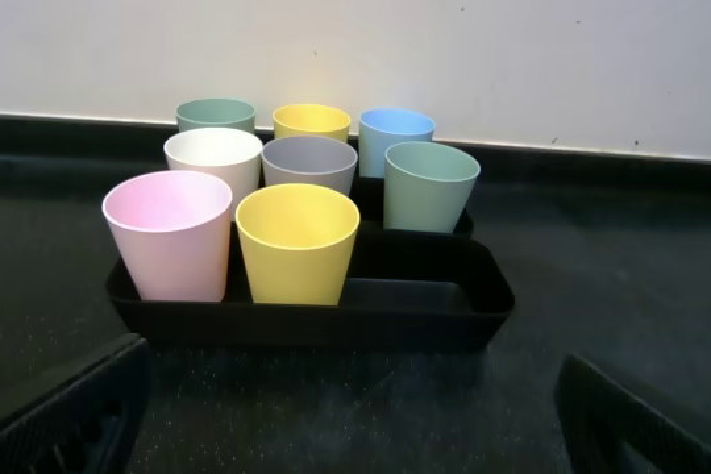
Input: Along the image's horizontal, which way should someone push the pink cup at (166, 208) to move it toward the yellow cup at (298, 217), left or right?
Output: Right.
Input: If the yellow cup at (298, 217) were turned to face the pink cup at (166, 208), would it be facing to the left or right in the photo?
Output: Left.
